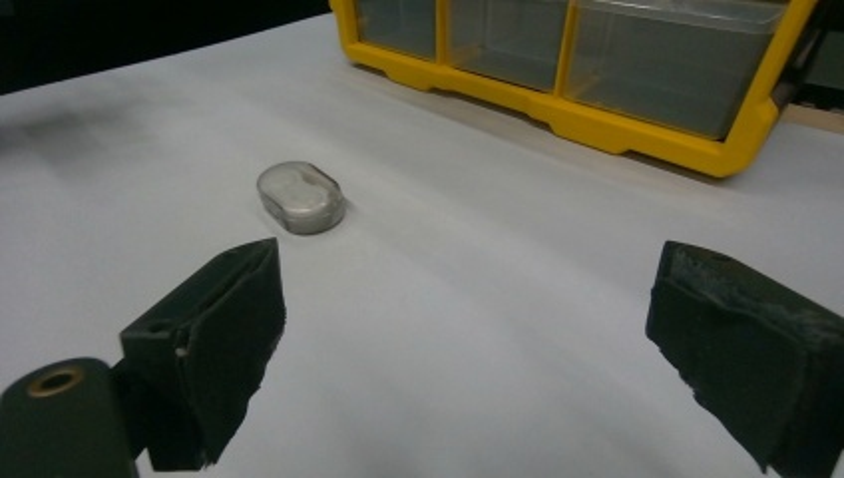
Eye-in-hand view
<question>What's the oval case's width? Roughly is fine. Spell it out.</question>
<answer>Forty-three millimetres.</answer>
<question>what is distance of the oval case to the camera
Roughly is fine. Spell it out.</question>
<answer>Two hundred sixty millimetres.</answer>
